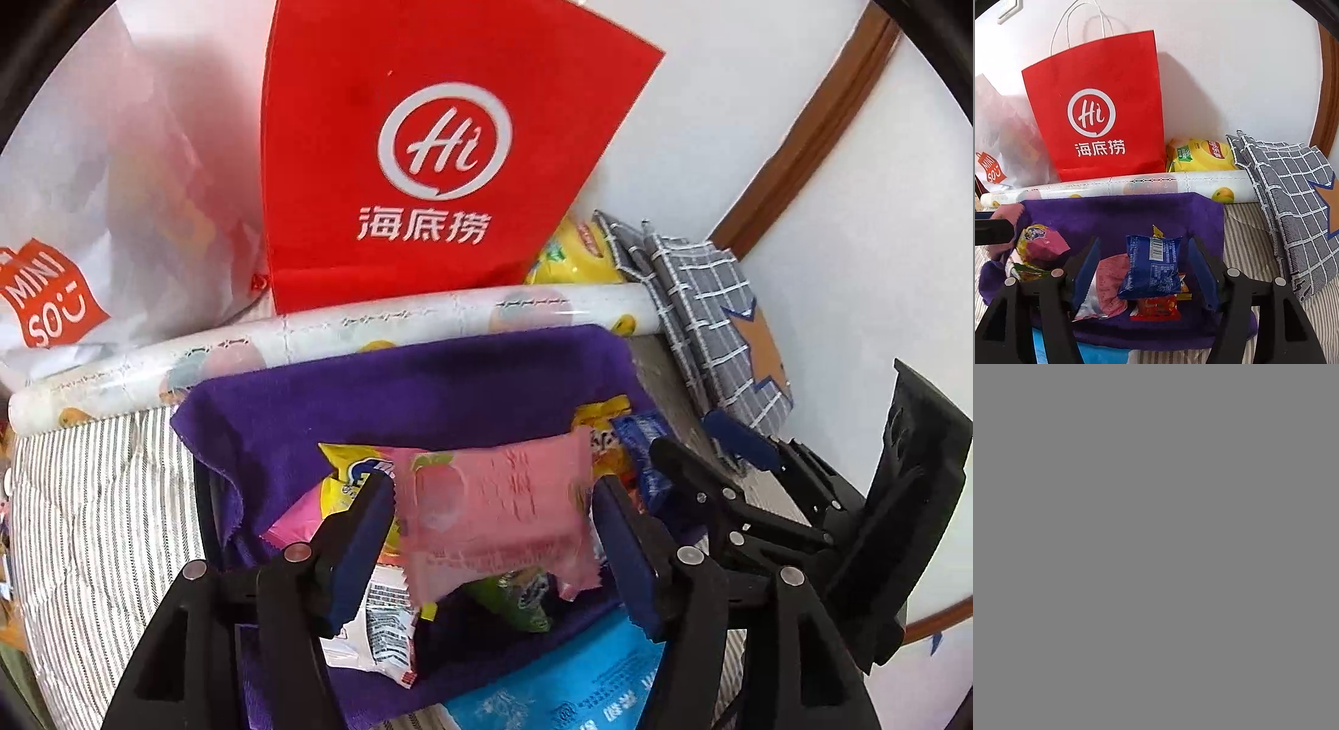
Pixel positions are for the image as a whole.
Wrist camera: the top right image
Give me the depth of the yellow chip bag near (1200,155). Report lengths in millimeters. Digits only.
329
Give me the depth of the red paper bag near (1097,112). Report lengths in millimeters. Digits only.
243
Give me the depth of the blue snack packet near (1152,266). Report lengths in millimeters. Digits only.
131
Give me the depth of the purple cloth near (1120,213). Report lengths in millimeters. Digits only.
267
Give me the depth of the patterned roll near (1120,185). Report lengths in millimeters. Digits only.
270
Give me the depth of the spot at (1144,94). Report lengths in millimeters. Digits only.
223
